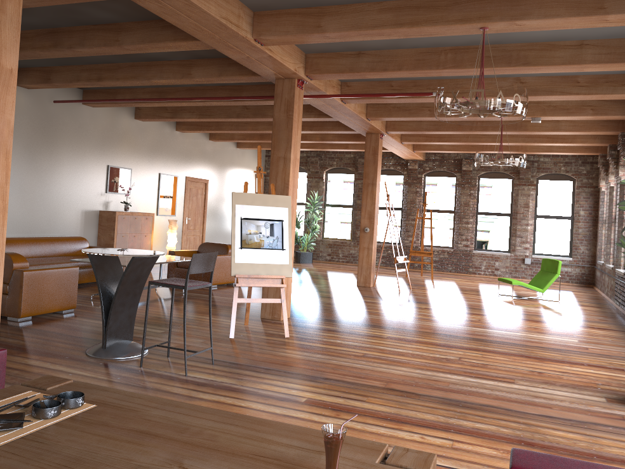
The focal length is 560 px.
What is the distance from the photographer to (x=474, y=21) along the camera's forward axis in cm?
487

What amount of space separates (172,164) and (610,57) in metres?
9.50

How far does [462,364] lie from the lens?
18.1 feet

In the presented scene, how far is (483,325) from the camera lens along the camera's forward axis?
7780 millimetres

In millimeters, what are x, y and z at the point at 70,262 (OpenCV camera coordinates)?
(-3774, 438, 8818)

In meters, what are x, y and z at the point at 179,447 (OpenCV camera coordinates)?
(-0.44, 0.70, 1.90)

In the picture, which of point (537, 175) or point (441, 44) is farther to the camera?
point (537, 175)

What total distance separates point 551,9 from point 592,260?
437 inches

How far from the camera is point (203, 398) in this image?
4078 mm

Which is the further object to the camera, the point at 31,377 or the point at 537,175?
the point at 537,175

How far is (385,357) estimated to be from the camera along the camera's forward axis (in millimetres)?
5607

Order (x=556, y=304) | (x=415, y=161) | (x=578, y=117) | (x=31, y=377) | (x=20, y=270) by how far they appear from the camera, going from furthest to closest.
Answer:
(x=415, y=161) → (x=556, y=304) → (x=578, y=117) → (x=20, y=270) → (x=31, y=377)

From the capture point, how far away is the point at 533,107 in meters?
8.80

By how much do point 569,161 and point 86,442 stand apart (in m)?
14.7

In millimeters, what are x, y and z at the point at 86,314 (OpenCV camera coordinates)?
(-2715, 960, 6803)

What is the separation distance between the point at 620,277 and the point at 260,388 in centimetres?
852

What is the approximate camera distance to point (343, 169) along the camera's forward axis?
54.7ft

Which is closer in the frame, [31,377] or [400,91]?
[31,377]

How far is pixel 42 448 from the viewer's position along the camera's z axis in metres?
1.83

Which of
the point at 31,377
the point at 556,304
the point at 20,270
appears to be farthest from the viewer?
the point at 556,304

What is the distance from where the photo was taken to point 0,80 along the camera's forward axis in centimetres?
315

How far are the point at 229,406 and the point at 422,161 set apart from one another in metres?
12.7

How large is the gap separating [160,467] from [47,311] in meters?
5.41
